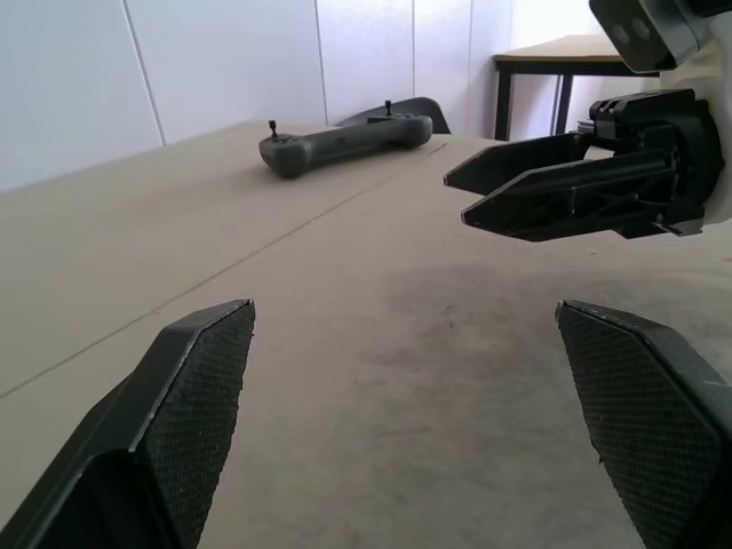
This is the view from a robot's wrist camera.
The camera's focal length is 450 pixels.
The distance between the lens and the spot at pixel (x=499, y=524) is 15.3 centimetres.
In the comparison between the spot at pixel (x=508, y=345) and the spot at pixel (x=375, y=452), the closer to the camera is the spot at pixel (x=375, y=452).
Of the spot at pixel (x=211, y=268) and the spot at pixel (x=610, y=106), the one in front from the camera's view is the spot at pixel (x=610, y=106).
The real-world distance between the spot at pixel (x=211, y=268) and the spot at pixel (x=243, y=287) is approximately 3.9 centimetres.
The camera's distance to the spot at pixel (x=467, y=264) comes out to 30.2 centimetres.
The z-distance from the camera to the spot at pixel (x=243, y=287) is 29.0 centimetres.
